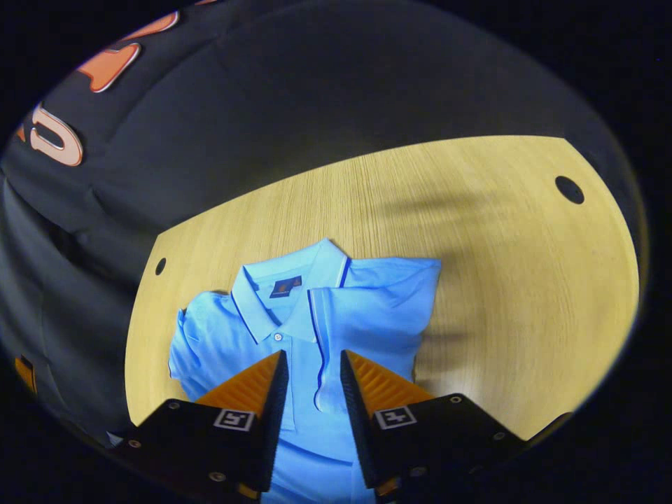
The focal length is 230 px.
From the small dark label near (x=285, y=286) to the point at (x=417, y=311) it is 0.147 metres.
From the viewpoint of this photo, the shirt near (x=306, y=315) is 0.212 metres away.
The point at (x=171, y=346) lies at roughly 0.258 metres from the camera.
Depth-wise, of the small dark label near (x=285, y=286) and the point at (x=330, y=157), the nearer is the small dark label near (x=285, y=286).
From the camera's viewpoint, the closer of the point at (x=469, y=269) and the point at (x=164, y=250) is the point at (x=469, y=269).
